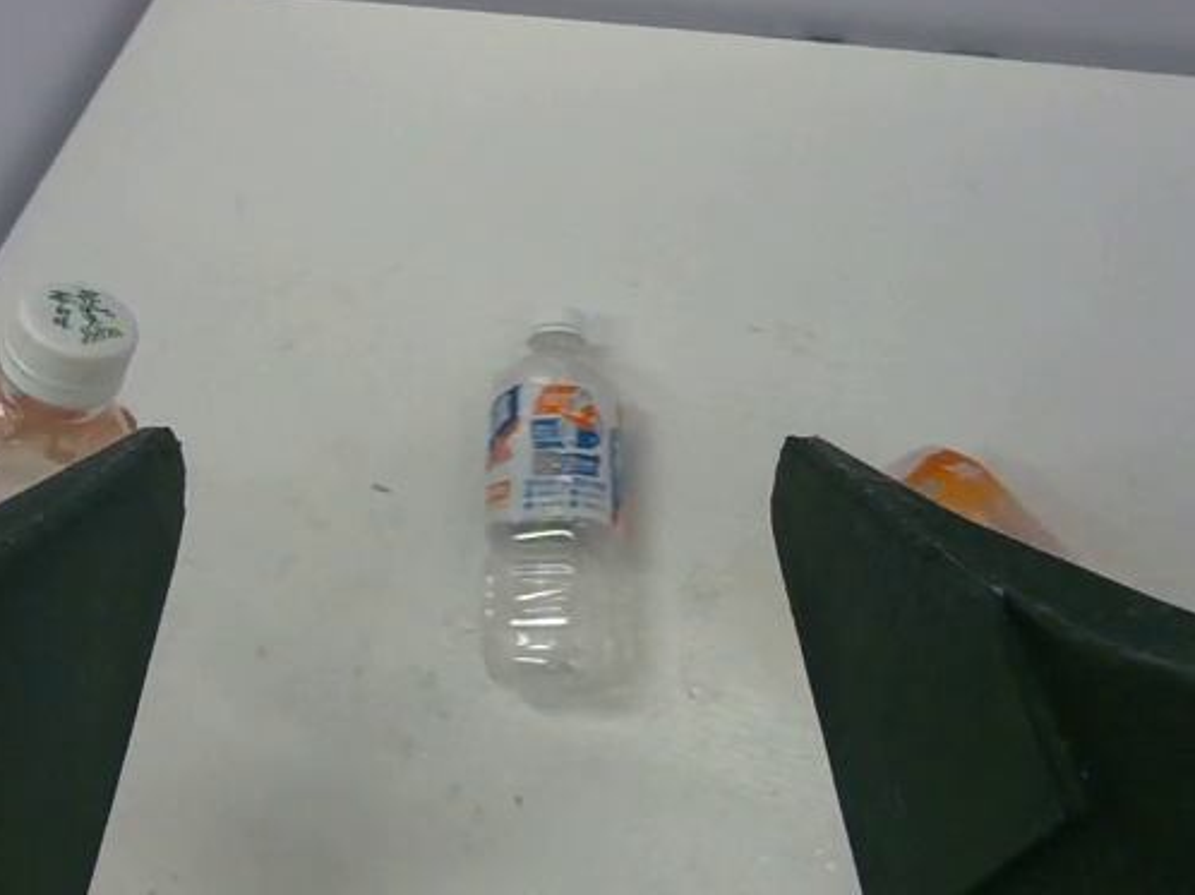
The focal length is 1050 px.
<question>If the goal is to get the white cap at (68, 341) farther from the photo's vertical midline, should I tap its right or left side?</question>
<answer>right</answer>
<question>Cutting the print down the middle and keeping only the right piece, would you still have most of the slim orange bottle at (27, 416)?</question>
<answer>no</answer>
